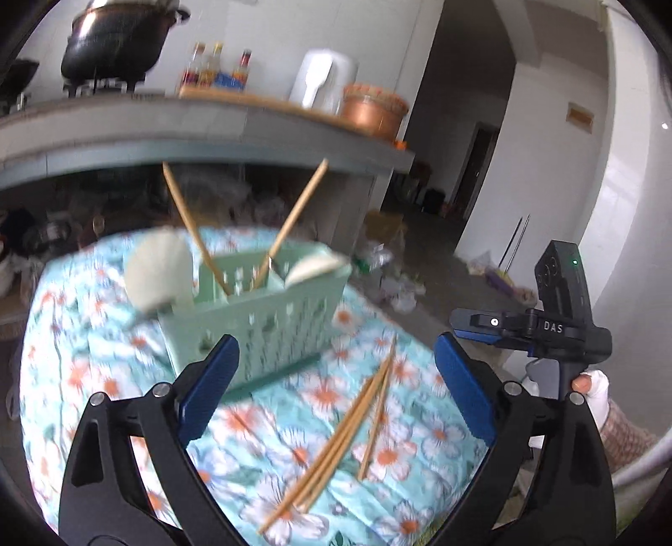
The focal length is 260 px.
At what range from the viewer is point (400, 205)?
411.0 cm

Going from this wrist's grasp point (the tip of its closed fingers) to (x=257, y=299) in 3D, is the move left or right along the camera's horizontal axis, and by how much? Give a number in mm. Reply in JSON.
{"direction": "left", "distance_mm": 60}

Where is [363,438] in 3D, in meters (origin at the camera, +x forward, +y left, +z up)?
(0.233, -0.028, -0.185)

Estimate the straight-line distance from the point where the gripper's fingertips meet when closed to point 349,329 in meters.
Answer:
0.254

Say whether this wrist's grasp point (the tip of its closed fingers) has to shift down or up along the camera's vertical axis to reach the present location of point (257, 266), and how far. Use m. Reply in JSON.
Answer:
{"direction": "up", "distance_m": 0.036}

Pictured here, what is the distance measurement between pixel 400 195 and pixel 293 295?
4.649 meters

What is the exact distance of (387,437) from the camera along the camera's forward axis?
0.239m

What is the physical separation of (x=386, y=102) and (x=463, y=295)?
1.624 metres

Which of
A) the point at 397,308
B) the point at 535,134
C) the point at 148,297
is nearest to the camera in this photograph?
the point at 148,297

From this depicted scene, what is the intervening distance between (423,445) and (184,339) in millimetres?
268

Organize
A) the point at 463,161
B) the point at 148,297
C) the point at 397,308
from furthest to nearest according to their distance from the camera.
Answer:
the point at 463,161 → the point at 397,308 → the point at 148,297

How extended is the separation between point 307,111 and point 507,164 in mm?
2534

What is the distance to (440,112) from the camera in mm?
4066

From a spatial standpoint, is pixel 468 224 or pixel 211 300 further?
pixel 468 224

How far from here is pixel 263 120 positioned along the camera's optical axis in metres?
0.404

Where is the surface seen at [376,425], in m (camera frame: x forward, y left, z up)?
(0.251, -0.044, -0.179)

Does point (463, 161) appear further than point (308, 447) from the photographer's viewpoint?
Yes

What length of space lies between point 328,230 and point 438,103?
485.3 centimetres

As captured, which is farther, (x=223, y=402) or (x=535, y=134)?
(x=535, y=134)

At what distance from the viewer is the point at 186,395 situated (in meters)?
0.065

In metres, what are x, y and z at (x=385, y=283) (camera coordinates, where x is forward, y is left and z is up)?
(1.305, -0.245, -0.083)

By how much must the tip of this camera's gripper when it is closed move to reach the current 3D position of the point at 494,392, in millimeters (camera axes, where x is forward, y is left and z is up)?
(-63, -53, -7)

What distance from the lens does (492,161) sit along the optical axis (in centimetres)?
218.4

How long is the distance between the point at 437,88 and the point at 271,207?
5.000m

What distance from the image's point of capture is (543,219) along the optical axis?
191.6 cm

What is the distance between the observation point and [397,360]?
1.155 feet

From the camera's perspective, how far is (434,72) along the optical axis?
12.275 ft
